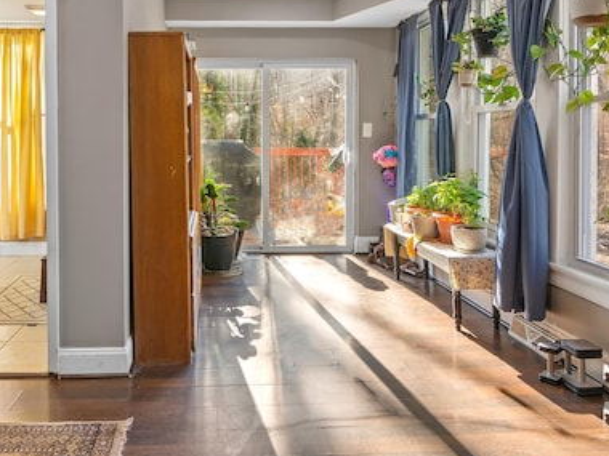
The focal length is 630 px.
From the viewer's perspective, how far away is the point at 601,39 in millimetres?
3083

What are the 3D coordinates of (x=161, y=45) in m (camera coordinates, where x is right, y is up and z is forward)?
(-0.75, 0.95, 3.22)

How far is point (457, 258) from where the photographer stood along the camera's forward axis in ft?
13.4

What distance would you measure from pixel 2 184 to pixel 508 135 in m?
5.02

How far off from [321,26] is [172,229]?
3.72 meters

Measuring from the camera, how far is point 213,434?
8.36 ft

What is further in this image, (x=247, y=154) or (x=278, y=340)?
(x=247, y=154)

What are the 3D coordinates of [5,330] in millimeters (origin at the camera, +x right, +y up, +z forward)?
(-1883, -646, 3903)

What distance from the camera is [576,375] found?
321 cm

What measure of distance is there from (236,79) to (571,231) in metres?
3.92

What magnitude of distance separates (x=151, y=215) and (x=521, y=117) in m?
2.14

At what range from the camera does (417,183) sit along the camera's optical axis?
5.93 meters

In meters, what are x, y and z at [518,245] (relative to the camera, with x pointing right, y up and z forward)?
(1.19, -0.09, 3.69)

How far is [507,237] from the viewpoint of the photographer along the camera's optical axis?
12.2 ft

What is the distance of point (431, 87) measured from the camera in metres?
5.62

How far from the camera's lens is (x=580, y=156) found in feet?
11.3

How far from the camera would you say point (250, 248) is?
6666 mm

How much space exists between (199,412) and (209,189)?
9.88ft

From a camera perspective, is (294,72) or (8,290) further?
(294,72)

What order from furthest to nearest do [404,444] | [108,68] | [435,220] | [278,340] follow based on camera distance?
[435,220]
[278,340]
[108,68]
[404,444]

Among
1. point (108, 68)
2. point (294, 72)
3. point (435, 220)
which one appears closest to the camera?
point (108, 68)

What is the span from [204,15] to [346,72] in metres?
1.58

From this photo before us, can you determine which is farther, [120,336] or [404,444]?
[120,336]
